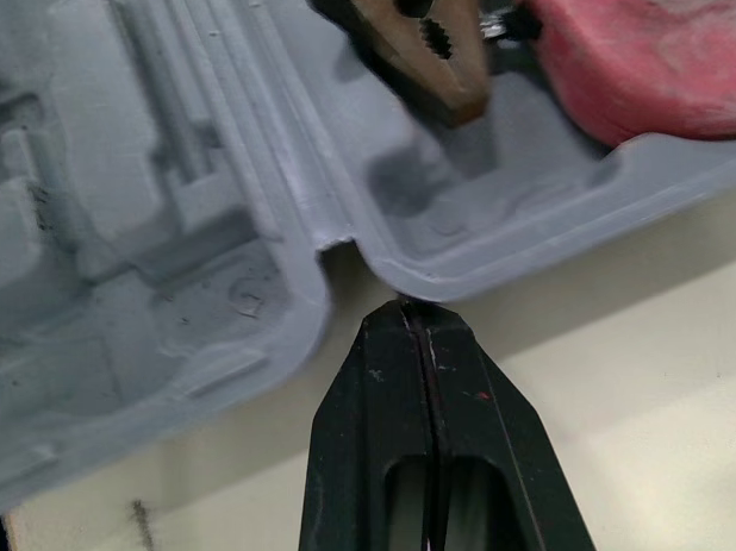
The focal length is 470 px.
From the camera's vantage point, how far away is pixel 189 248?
100 mm

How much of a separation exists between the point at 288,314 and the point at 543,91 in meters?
0.077

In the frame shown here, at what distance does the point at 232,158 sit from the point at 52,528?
0.291 feet

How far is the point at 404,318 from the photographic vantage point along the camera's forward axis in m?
0.085

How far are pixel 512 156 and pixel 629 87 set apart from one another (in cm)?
2.6

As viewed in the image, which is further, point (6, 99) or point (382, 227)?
point (6, 99)

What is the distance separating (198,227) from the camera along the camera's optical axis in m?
0.097

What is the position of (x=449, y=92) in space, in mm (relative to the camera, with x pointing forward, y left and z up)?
(91, -16, 36)

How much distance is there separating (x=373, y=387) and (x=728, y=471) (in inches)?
2.87

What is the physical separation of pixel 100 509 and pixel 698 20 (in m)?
0.156

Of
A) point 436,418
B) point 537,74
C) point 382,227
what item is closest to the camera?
point 436,418

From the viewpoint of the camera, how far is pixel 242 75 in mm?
96

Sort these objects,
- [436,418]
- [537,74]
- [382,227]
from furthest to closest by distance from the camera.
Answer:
[537,74]
[382,227]
[436,418]

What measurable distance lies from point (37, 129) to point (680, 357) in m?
0.154

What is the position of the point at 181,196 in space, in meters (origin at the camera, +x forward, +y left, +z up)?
(0.098, 0.040, 0.017)

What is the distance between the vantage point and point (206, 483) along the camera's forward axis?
0.307ft

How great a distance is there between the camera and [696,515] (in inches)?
3.35

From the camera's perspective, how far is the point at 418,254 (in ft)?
0.296

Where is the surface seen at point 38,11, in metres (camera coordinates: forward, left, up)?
(0.118, 0.085, 0.068)

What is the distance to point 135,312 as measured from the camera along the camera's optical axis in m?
0.104

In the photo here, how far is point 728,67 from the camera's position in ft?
0.276

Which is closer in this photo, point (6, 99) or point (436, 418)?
point (436, 418)
